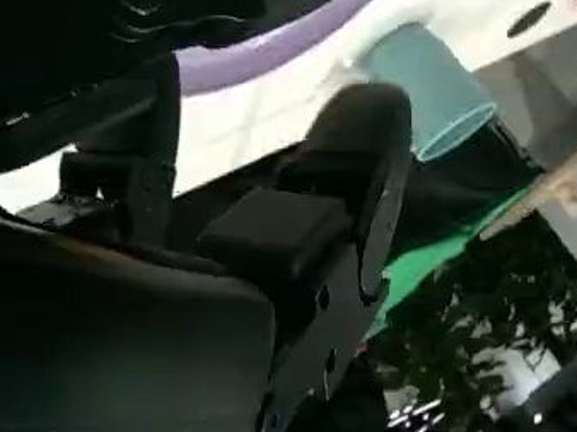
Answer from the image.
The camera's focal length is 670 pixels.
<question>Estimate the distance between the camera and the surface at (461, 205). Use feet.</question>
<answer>~3.7 ft.</answer>
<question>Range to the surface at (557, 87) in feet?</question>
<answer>~7.6 ft.</answer>
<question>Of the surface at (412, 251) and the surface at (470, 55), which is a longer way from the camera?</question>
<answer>The surface at (412, 251).</answer>
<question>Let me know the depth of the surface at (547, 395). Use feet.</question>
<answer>~16.1 ft.</answer>
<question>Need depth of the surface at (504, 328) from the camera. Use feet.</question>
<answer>~14.1 ft.</answer>
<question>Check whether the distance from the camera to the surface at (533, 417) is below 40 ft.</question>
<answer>Yes.</answer>
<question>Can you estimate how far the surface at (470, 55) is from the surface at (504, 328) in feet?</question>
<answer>~12.7 ft.</answer>
